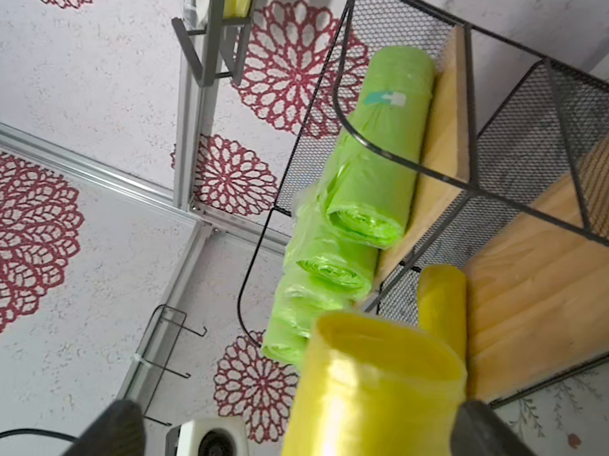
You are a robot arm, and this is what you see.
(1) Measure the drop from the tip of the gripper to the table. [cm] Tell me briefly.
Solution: The tips are 23.4 cm up.
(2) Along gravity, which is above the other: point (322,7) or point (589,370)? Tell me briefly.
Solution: Point (322,7) is higher.
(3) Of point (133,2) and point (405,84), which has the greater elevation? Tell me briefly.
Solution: Point (133,2) is higher.
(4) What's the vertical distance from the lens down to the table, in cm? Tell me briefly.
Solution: The camera is at 25.6 cm.
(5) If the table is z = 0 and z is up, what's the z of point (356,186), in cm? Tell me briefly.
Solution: Its height is 20.9 cm.
